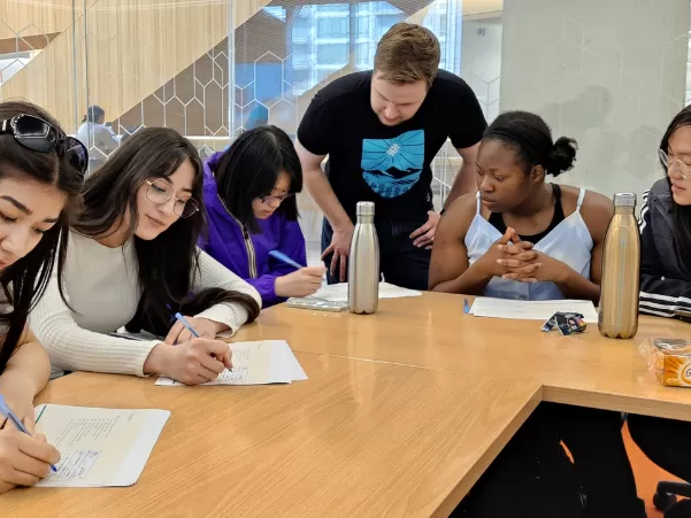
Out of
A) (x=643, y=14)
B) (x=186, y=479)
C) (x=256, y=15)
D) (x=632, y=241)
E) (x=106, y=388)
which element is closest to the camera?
(x=186, y=479)

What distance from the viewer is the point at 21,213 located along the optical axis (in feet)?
3.47

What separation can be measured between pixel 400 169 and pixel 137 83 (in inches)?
97.5

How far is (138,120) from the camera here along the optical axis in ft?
15.3

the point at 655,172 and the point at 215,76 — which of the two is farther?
the point at 215,76

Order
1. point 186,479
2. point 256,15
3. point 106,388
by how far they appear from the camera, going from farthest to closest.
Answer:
point 256,15 > point 106,388 > point 186,479

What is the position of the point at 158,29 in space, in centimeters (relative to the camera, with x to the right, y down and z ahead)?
(-109, -133, 455)

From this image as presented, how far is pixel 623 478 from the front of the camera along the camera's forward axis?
1527 mm

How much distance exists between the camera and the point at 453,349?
5.27ft

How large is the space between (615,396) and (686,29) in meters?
2.60

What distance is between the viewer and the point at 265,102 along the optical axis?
4349 mm

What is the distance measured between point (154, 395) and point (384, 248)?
1.64 meters

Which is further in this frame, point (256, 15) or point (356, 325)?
point (256, 15)

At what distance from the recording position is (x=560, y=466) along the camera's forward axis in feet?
4.91

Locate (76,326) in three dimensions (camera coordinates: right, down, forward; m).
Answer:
(-0.51, 0.13, 1.49)

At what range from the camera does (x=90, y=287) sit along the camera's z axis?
1729 mm

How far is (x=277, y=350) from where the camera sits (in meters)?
1.55

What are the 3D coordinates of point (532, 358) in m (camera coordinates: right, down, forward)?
(0.36, 0.19, 1.53)

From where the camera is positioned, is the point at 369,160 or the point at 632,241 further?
the point at 369,160

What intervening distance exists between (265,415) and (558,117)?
2818 mm

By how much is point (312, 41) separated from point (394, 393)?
3.21 m

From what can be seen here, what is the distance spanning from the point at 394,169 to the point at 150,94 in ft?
7.89

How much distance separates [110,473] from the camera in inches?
36.7
